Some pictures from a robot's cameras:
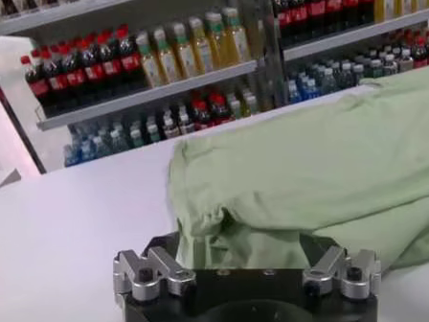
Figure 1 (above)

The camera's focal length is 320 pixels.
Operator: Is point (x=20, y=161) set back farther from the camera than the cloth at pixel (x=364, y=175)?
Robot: Yep.
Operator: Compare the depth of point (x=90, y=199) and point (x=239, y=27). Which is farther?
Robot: Point (x=239, y=27).
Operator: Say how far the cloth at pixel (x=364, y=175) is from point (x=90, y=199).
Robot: 31.4 cm.
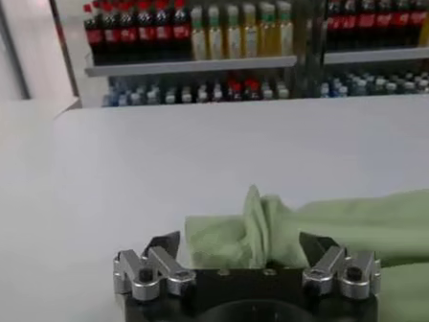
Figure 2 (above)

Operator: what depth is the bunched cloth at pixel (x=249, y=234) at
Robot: 26.6 cm.
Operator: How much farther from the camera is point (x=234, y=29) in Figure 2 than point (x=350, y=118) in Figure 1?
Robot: 87.6 cm.
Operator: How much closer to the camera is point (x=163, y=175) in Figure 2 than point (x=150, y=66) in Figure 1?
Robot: 84.2 cm.
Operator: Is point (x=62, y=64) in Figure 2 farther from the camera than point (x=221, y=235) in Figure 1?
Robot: Yep.
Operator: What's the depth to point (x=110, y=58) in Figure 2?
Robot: 133.9 cm.
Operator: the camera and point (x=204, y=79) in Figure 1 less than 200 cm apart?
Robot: Yep.
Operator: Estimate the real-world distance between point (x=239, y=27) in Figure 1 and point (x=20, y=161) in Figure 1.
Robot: 161.0 cm.
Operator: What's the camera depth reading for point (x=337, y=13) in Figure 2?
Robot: 126.0 cm.
